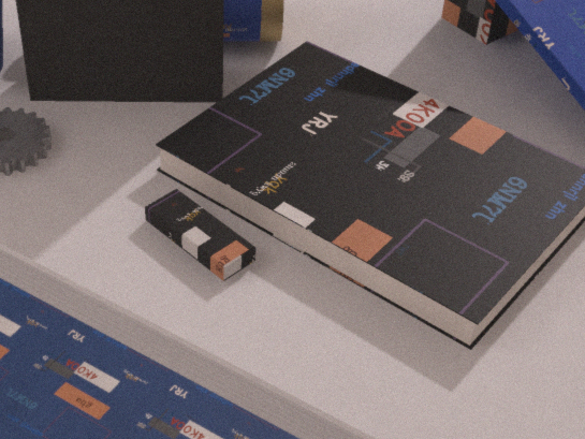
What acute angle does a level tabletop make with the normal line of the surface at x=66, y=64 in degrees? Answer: 0
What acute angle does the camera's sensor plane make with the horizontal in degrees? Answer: 48
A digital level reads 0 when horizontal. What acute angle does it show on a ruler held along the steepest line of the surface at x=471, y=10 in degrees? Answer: 90
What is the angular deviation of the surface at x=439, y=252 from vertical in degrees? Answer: 90
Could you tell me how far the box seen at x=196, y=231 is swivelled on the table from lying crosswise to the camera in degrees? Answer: 45
